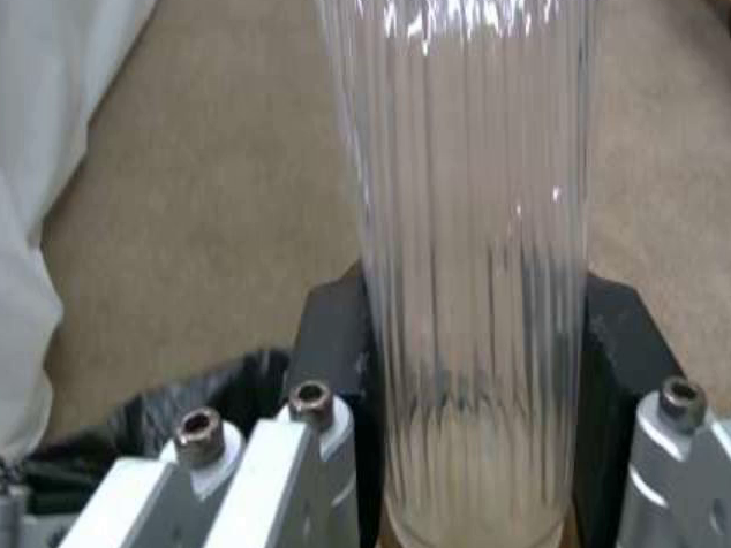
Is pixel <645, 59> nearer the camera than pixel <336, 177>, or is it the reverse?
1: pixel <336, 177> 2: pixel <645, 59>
1: pixel <336, 177>
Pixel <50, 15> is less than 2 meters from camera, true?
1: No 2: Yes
2: Yes
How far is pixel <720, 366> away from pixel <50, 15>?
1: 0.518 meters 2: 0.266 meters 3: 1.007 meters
3: 1.007 meters
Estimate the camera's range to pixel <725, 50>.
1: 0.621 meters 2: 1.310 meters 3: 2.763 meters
2: 1.310 meters
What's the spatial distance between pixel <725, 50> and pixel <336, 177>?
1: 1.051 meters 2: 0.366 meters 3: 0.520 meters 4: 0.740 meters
1: 1.051 meters
